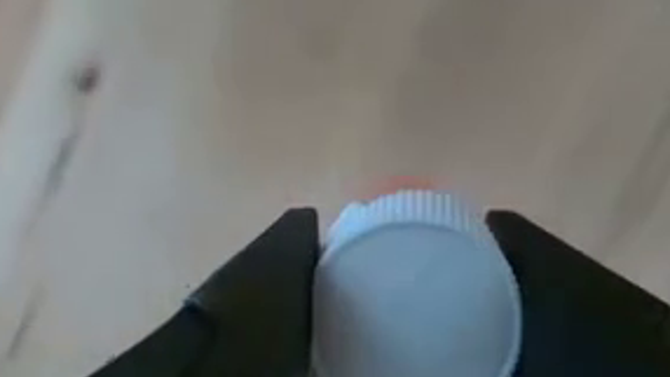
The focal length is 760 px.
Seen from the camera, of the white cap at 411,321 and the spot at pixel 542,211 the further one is the spot at pixel 542,211.
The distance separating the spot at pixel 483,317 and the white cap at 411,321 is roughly 0.8 cm.
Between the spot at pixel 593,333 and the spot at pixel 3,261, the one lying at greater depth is the spot at pixel 3,261.
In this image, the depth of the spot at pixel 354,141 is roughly 19.0 cm.
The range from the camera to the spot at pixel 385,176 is 19.1 cm.
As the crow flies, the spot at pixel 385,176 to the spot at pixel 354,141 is 1.2 cm.
